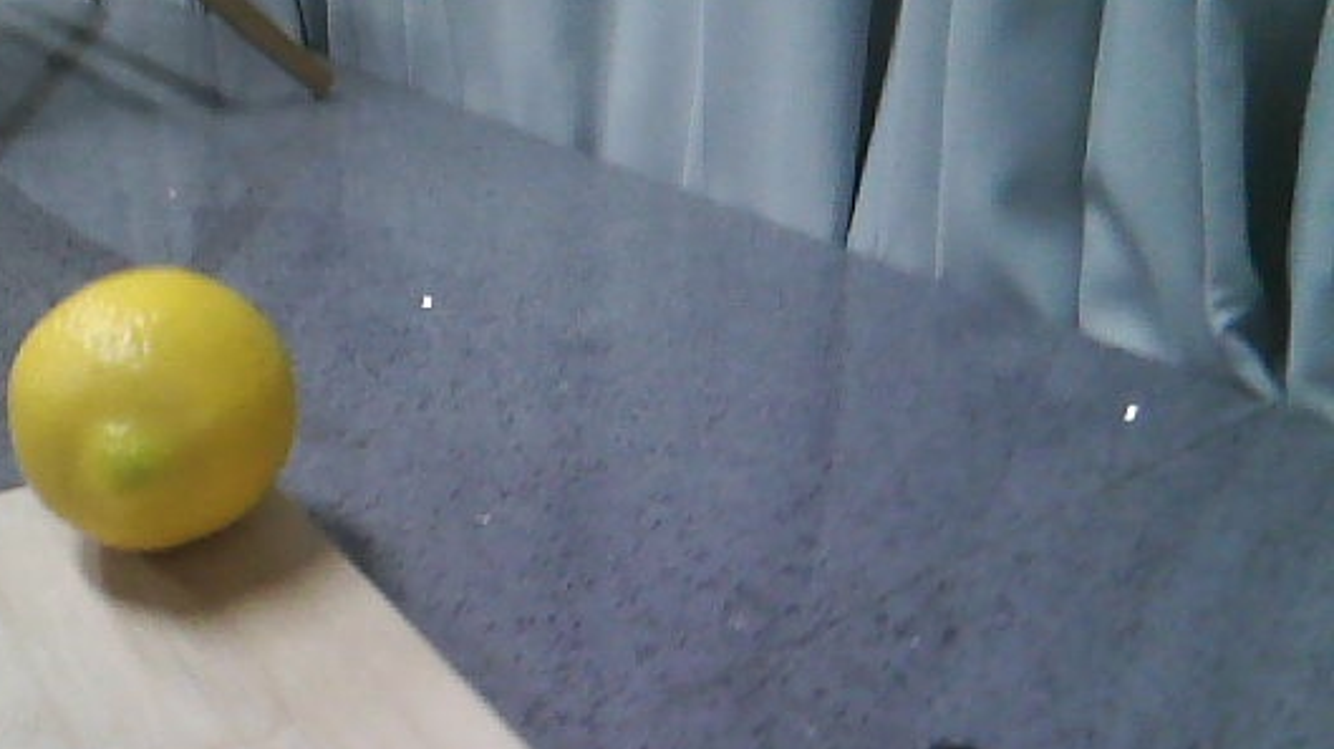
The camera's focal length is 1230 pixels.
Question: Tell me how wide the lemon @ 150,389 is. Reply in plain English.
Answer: Close to 6.5 cm.

